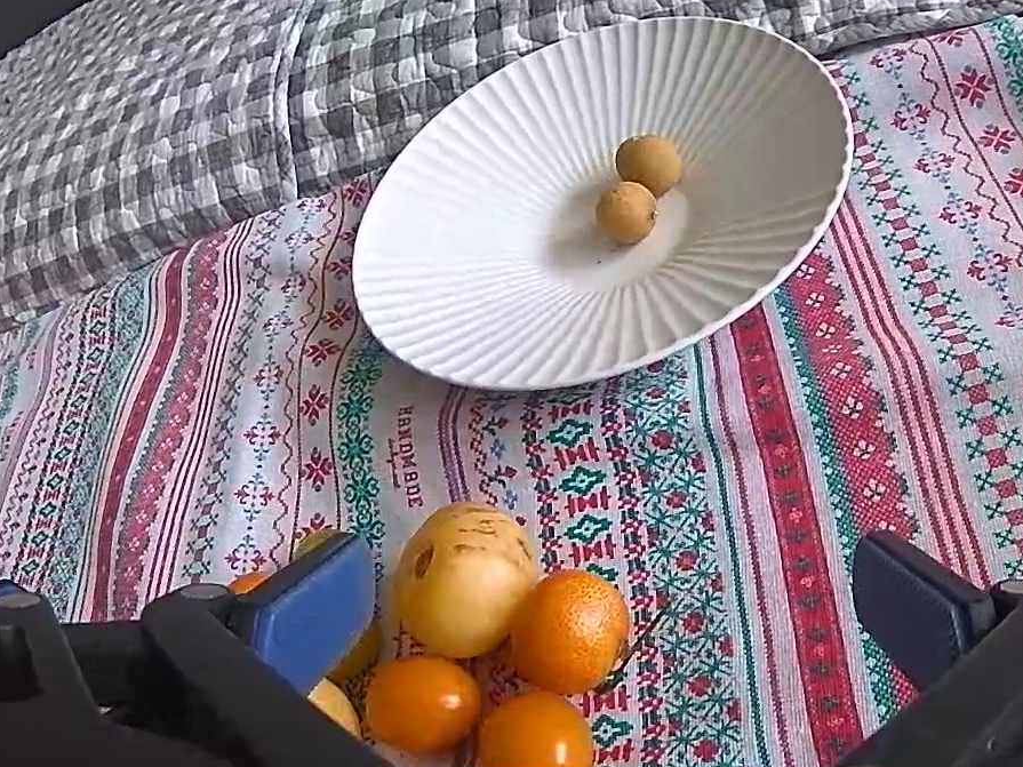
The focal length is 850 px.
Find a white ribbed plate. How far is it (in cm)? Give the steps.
Location: (489, 278)
Endpoints: (362, 315), (837, 91)
Apparent size = sqrt((837 - 362)**2 + (315 - 91)**2) = 525 px
Physical size ~ 20.7 cm
Distance = focal length * physical size / apparent size = 850 * 20.7 / 525 = 33.5 cm
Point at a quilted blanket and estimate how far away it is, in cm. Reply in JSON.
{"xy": [261, 66], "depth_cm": 45.3}
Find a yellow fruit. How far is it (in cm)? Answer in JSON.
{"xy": [470, 567], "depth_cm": 24.5}
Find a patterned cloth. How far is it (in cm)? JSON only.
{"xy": [991, 370], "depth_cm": 25.6}
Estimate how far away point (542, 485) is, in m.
0.296
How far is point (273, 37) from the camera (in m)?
0.466
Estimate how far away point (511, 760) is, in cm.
21.8
